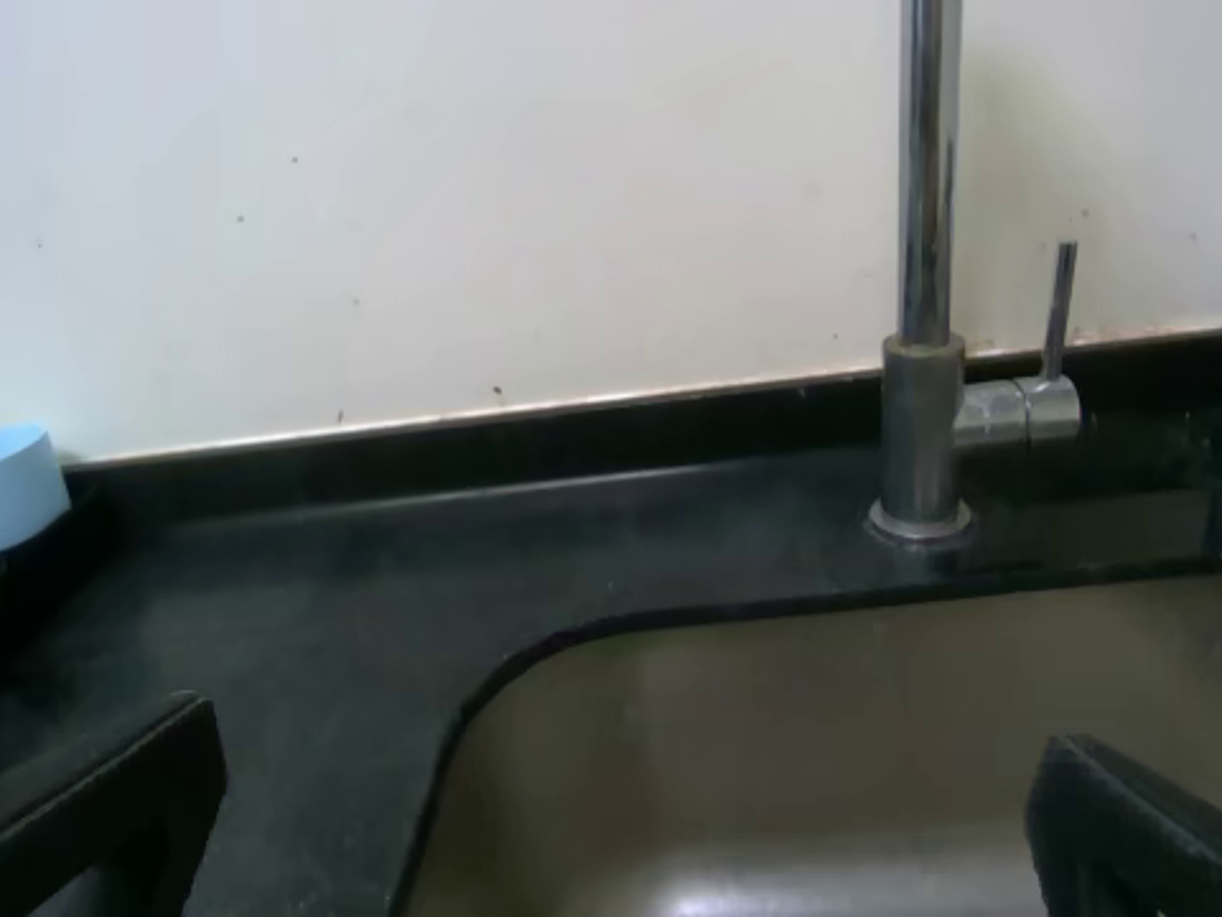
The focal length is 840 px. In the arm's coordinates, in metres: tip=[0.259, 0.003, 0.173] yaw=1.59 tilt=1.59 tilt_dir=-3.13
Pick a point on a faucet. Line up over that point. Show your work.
Faucet: pixel (925, 304)
Going straight down, the gripper lands: below the picture
Error right in the picture ~ 0.124 m
Error up in the picture ~ 0.300 m
Picture right, in the arm's axes = (cos(yaw), sin(yaw)) = (cos(1.59), sin(1.59)) = (-0.019, 1.000)
Picture up, in the arm's axes = (-sin(yaw), cos(yaw)) = (-1.000, -0.019)
Move = error right * picture right + error up * picture up = 0.124 * (-0.019, 1.000) + 0.300 * (-1.000, -0.019) = (-0.302, 0.118) m
Target = tip + move = (0.259, 0.003) + (-0.302, 0.118) = (-0.043, 0.121) m
Distance to move = sqrt((-0.302)**2 + 0.118**2) = 0.324 m
Lined up to begin with (within 0.02 m)? 0.324 >= 0.02, so no
